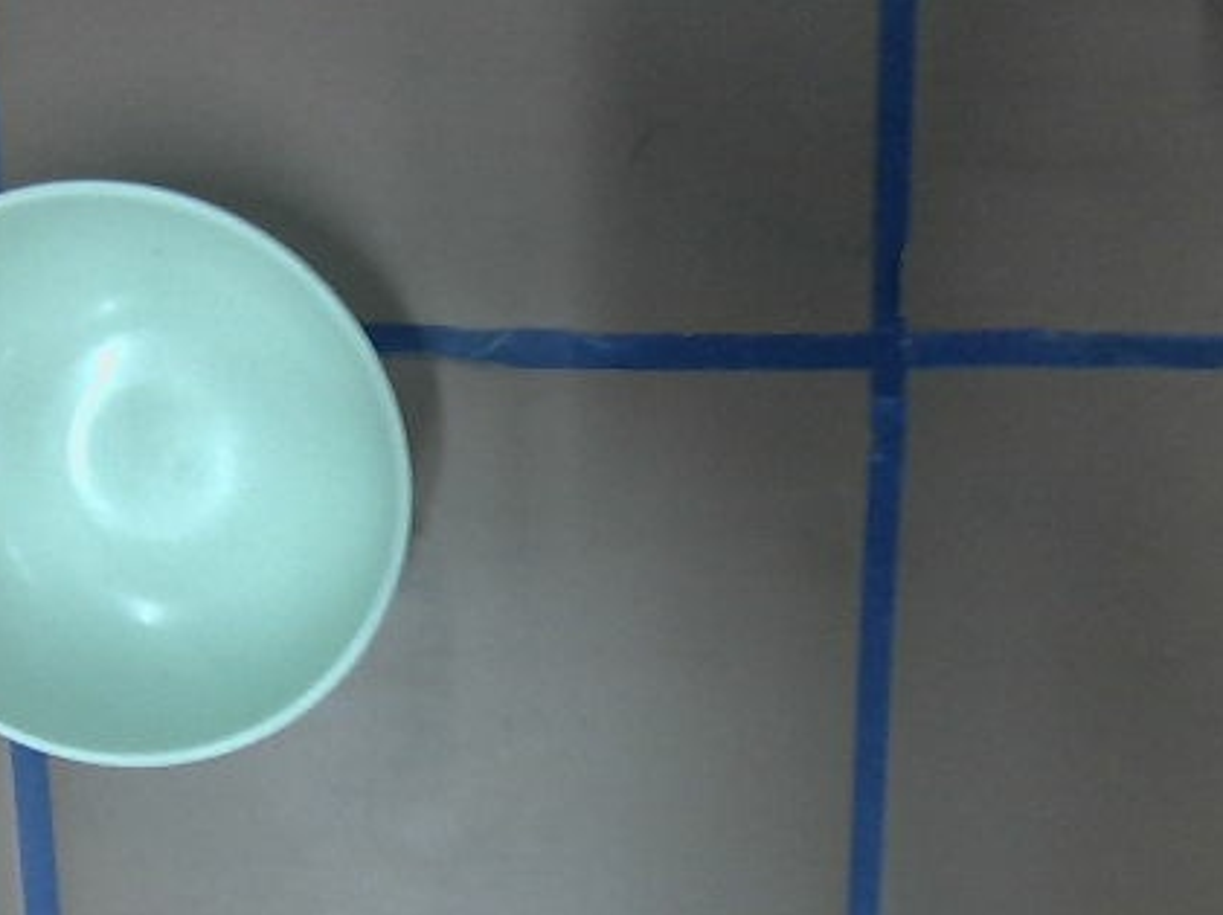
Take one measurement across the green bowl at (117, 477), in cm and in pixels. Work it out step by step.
Real size: about 13.6 cm
Edges: (113, 184), (113, 762)
Size in pixels = 762 - 184 = 578 px
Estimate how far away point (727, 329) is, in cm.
37.0
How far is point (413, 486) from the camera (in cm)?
37.4
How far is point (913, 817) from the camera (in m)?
0.404
